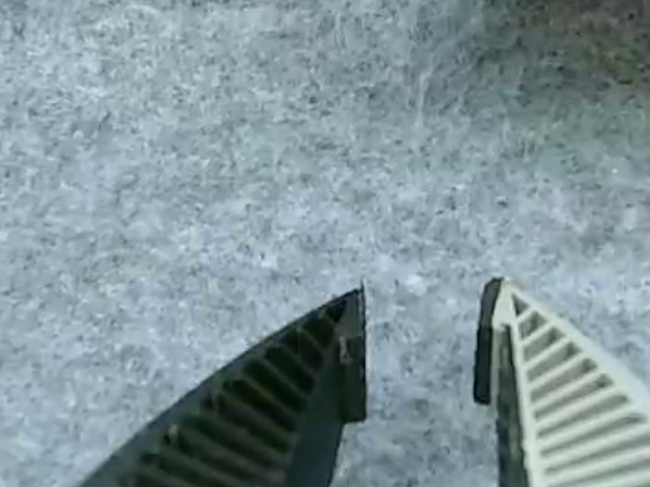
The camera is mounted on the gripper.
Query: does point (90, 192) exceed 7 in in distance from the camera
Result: nope
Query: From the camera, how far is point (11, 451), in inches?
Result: I'd estimate 5.6 in.
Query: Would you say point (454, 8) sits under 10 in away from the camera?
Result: yep
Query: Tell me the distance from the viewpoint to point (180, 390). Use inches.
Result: Roughly 5.5 in.
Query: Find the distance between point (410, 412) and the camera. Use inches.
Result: Estimated at 5.3 in.
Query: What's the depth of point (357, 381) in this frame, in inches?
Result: That's 4.8 in.
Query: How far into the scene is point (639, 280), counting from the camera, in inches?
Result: 5.1 in from the camera.
